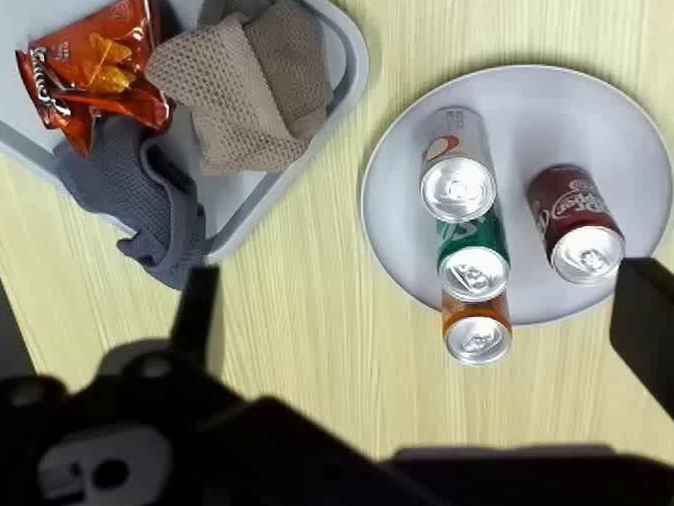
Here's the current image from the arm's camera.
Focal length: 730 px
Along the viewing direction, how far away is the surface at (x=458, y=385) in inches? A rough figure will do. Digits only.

31

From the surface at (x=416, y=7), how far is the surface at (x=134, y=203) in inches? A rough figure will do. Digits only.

11

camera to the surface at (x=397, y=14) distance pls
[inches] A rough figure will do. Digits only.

23

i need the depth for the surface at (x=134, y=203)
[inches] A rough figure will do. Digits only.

24

